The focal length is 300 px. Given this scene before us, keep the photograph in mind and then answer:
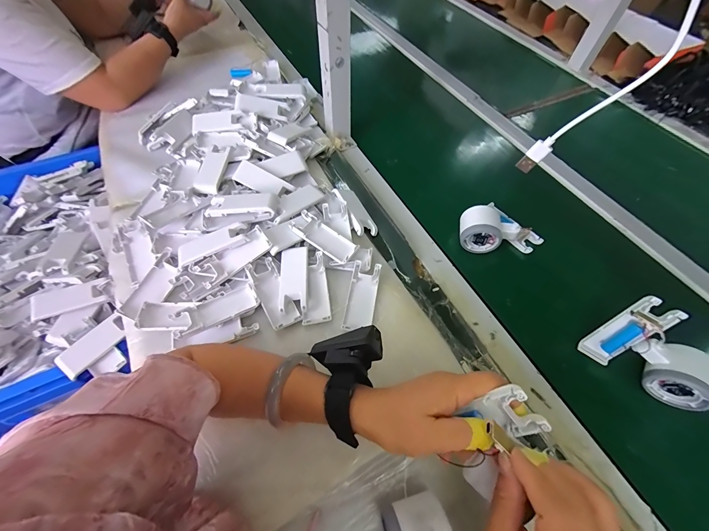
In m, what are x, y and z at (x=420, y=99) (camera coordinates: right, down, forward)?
(0.254, -0.639, 1.147)

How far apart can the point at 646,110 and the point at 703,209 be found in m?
0.273

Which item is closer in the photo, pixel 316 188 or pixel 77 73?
pixel 316 188

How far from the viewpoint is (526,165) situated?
261 millimetres

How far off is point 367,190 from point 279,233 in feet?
0.571

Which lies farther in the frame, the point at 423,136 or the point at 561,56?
the point at 423,136

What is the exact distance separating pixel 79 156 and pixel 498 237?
0.856m

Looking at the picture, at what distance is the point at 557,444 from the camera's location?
0.334 m

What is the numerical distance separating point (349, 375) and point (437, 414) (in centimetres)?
8.4

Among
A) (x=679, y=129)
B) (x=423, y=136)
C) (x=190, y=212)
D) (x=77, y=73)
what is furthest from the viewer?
(x=423, y=136)

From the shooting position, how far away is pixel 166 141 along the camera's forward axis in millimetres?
558

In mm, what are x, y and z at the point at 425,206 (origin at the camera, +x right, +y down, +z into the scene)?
(131, -109, 553)

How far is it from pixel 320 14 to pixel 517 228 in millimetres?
438

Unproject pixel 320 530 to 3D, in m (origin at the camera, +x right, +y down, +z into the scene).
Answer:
(-0.034, 0.260, 0.292)

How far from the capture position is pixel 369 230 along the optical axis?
0.483m

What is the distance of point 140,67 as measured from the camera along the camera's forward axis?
0.664m

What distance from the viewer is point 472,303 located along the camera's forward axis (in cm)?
42.7

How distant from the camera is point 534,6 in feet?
2.926

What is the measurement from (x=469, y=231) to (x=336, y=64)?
13.71 inches

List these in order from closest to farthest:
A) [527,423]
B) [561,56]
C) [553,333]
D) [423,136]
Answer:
[527,423]
[553,333]
[561,56]
[423,136]

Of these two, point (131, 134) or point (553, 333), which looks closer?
point (553, 333)

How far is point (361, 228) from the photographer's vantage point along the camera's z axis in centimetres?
46.8

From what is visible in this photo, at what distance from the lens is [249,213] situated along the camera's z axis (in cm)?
43.8
